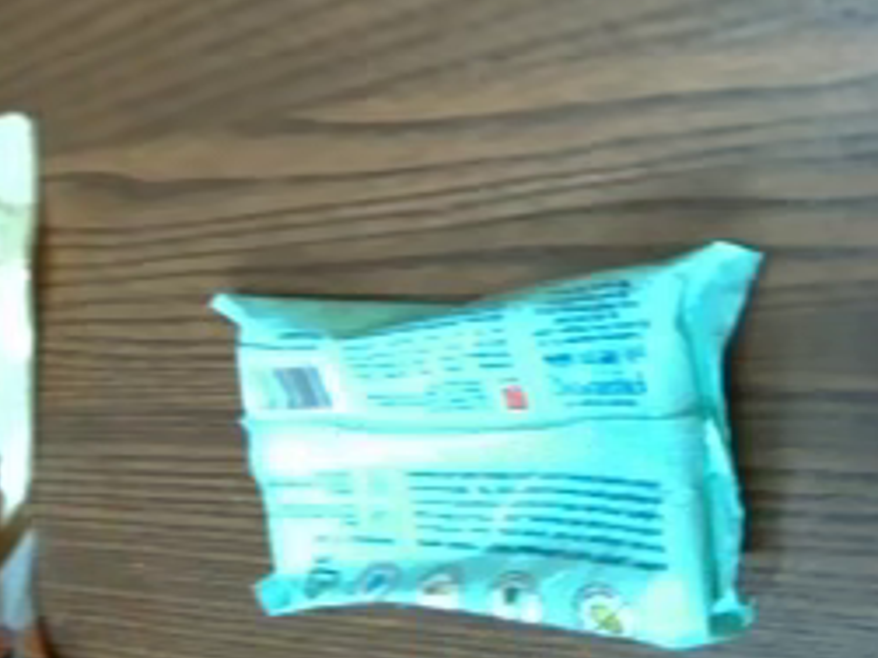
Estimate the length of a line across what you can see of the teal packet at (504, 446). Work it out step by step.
True size ≈ 6.5 cm
Edge pixels: (489, 302), (523, 622)
Size in pixels = √((523 − 489)² + (622 − 302)²) = 322 px
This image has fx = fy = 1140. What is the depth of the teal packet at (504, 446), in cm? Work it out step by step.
Depth = focal length × true size ÷ size in pixels = 1140 × 6.5 ÷ 322 = 23.0 cm
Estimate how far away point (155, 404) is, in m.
0.31
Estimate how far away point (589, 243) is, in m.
0.24
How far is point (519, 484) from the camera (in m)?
0.23
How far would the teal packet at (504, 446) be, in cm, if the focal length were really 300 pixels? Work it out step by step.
Depth = focal length × true size ÷ size in pixels = 300 × 6.5 ÷ 322 = 6.1 cm
